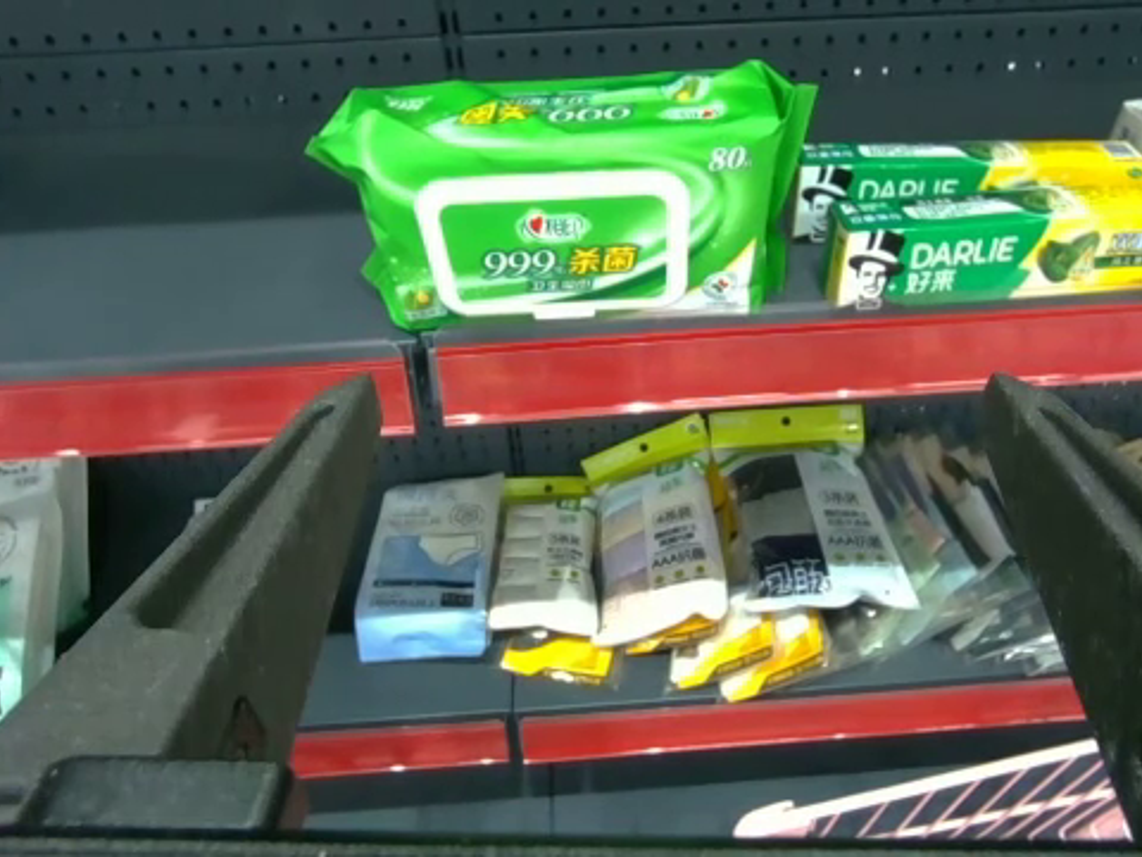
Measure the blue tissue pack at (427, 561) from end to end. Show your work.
Real size ≈ 17.4 cm
Endpoints: (419, 658), (434, 485)
Size in the image = √((434 - 419)² + (658 - 485)²) = 174 px
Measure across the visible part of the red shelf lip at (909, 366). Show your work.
Real size ≈ 4.0 cm
Endpoints: (906, 318), (911, 394)
Size in the image = √((911 - 906)² + (394 - 318)²) = 76 px
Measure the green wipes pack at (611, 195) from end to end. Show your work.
Real size ≈ 18.4 cm
Endpoints: (364, 211), (791, 184)
Size in the image = √((791 - 364)² + (211 - 184)²) = 428 px
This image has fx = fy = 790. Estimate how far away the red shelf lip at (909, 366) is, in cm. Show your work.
Distance = focal length · real size / size in the image = 790 · 4.0 / 76 = 41.6 cm
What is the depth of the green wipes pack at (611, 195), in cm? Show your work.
Distance = focal length · real size / size in the image = 790 · 18.4 / 428 = 34.0 cm
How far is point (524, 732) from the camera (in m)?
0.703
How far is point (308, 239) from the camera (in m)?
0.465
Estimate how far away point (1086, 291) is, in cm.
41.9
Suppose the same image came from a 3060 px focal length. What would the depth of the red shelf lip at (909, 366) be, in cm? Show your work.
Distance = focal length · real size / size in the image = 3060 · 4.0 / 76 = 161.1 cm
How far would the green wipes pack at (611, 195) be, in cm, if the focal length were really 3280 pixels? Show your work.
Distance = focal length · real size / size in the image = 3280 · 18.4 / 428 = 141.0 cm
